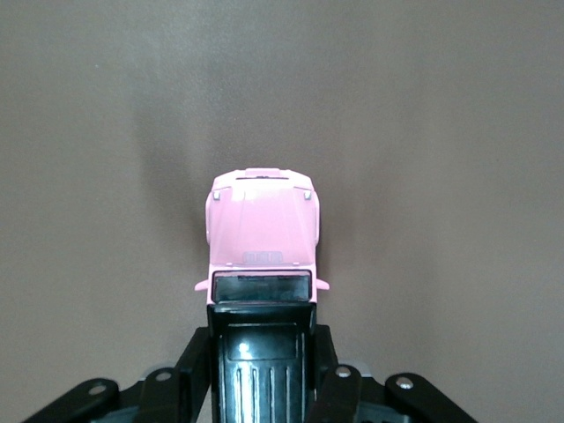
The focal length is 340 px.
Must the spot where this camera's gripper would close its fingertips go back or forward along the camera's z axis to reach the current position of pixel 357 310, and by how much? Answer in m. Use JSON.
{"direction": "forward", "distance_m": 0.021}

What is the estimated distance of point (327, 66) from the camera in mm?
165

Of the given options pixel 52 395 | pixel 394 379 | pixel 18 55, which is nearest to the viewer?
pixel 394 379

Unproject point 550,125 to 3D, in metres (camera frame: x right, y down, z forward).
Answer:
(0.139, -0.047, 0.177)

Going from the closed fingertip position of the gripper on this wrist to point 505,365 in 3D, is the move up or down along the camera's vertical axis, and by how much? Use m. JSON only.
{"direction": "down", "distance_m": 0.025}

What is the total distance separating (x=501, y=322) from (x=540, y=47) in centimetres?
14.7

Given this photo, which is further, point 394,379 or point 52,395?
point 52,395

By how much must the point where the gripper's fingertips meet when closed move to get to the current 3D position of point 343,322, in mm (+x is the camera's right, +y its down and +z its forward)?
(42, -4, 22)

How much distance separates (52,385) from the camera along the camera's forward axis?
0.591ft

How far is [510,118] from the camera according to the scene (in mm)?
175

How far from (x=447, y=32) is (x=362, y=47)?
1.69 inches

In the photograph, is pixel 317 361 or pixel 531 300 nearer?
pixel 317 361

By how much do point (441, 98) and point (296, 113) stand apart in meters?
0.074

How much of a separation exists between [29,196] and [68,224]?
2.2 centimetres

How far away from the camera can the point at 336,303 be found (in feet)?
0.603

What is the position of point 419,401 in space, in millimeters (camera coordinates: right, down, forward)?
(39, 54, 98)

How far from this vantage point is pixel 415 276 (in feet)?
0.605

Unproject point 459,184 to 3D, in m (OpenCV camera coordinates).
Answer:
(0.092, -0.016, 0.178)

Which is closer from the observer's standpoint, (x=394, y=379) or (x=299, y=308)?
(x=394, y=379)

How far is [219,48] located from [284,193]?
0.078 metres

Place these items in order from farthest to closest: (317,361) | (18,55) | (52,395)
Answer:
(52,395) > (18,55) > (317,361)

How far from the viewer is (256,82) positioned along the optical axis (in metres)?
0.164

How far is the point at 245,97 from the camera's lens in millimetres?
164

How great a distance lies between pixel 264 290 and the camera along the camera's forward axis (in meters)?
0.138

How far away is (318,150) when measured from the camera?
17.1cm

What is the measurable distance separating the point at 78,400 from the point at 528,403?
0.236 m

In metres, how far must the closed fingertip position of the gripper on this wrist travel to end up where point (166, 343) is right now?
0.055
